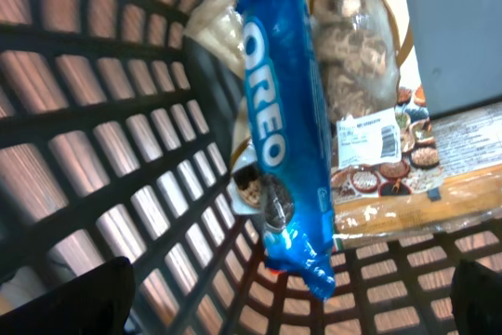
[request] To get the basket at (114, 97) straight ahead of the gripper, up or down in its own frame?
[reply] up
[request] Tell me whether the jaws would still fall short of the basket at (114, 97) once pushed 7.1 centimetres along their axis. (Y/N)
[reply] Y
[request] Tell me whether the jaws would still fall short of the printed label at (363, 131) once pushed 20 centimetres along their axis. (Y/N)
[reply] N
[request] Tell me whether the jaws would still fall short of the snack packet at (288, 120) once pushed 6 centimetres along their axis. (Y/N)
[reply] Y
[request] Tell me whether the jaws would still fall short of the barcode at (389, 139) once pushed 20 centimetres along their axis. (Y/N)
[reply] N
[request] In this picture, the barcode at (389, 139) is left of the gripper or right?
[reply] right
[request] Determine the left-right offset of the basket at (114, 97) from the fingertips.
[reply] left 3.9 inches
